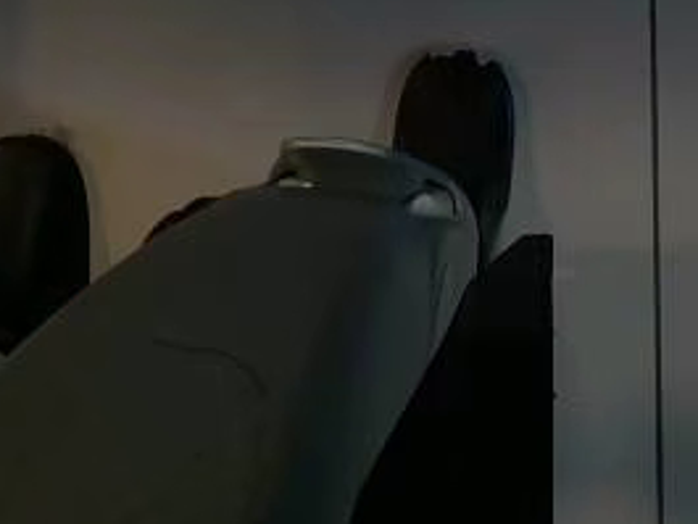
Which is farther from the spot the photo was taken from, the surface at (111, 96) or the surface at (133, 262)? surface at (111, 96)
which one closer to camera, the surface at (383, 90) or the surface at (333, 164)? surface at (333, 164)
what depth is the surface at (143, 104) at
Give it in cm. 65.5
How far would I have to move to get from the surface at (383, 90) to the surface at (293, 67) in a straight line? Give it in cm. 5.5
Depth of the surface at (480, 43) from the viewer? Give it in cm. 61.0
